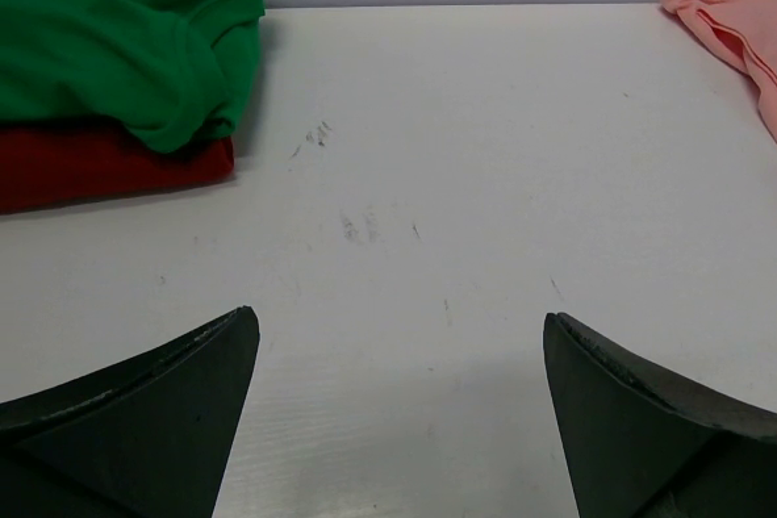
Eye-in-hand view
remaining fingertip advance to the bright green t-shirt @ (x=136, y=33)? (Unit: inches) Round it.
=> I'd say 8in.
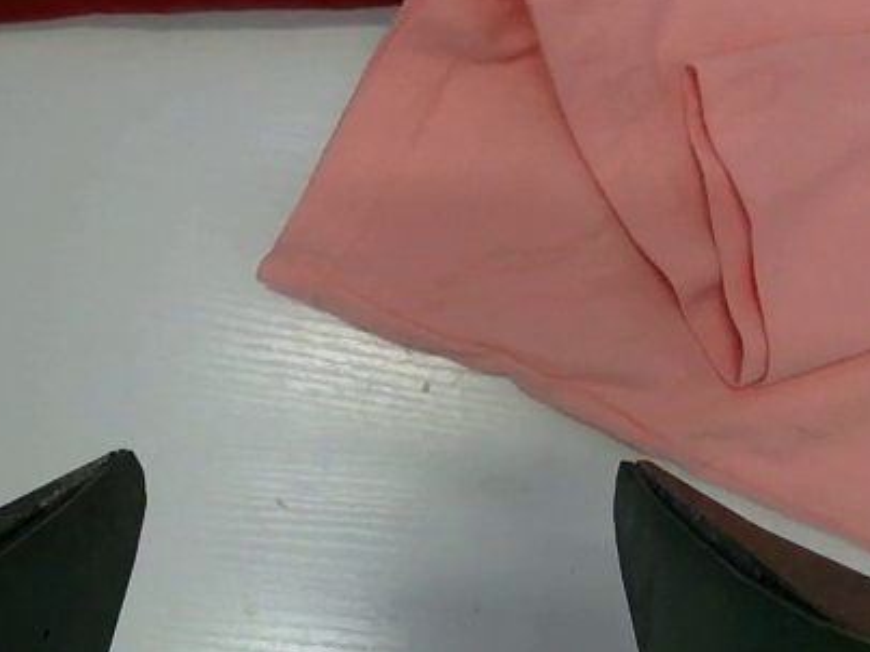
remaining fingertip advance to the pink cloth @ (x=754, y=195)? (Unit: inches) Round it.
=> I'd say 6in.
